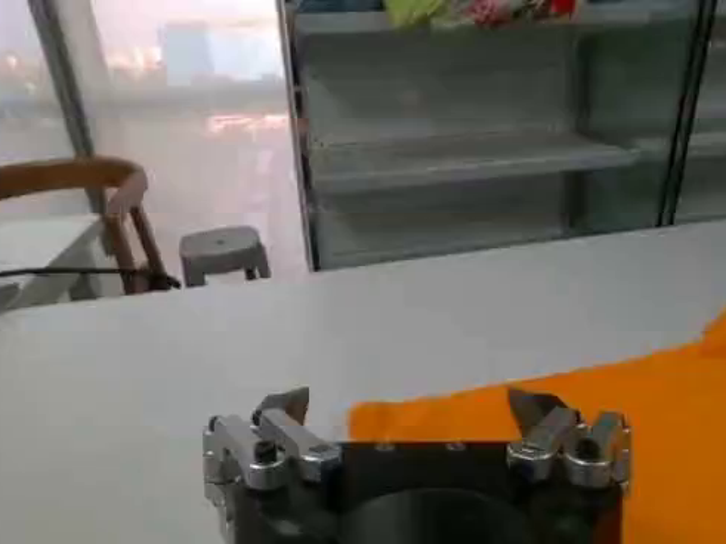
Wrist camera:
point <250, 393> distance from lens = 36 centimeters
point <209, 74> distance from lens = 160 centimeters
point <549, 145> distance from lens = 143 centimeters
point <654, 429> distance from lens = 29 centimeters
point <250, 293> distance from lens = 51 centimeters
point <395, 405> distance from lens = 33 centimeters
